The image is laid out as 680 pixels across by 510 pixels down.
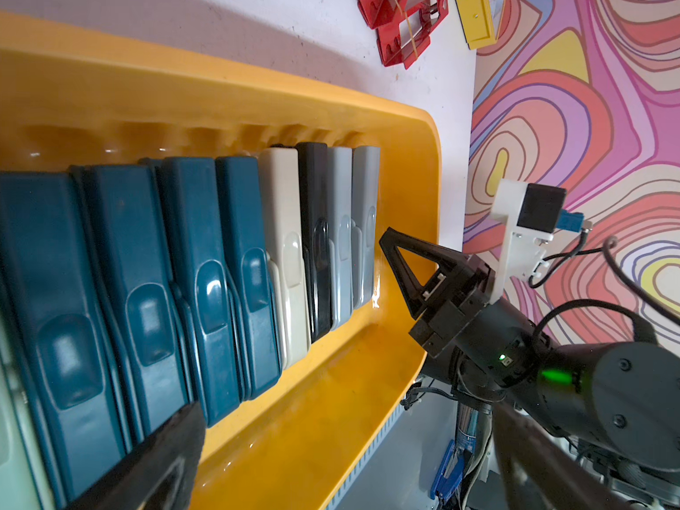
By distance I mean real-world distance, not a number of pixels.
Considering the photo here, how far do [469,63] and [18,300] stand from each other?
2.072 feet

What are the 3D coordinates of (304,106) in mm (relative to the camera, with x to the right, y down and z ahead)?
(-18, -71, 151)

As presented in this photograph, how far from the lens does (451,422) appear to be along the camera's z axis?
2.506 feet

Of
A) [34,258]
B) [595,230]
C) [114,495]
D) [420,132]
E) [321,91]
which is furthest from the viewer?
[595,230]

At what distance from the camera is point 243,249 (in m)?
0.166

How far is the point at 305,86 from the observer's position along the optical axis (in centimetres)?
13.7

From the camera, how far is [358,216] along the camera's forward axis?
0.815 ft

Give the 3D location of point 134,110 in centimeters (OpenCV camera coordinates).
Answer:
(-7.8, -5.1, 11.3)

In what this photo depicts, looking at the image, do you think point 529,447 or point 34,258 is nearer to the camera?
point 529,447

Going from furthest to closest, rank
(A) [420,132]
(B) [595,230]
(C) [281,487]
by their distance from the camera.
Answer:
(B) [595,230] → (A) [420,132] → (C) [281,487]

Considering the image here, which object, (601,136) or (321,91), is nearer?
(321,91)

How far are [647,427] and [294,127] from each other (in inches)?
9.68

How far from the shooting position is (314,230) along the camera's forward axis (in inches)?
8.17

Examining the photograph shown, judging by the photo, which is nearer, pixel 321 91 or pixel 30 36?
pixel 30 36

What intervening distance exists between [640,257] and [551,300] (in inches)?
6.23

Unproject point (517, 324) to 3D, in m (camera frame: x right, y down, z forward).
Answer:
(0.144, 0.053, 0.239)

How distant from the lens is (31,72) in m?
0.077

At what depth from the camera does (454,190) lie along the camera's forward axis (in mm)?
546

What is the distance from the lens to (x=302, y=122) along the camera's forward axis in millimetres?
176

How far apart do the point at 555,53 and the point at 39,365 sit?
0.756 m

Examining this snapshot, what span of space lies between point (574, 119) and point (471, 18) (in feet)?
0.858

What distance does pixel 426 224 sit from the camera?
1.029 feet

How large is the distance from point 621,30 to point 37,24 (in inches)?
28.67
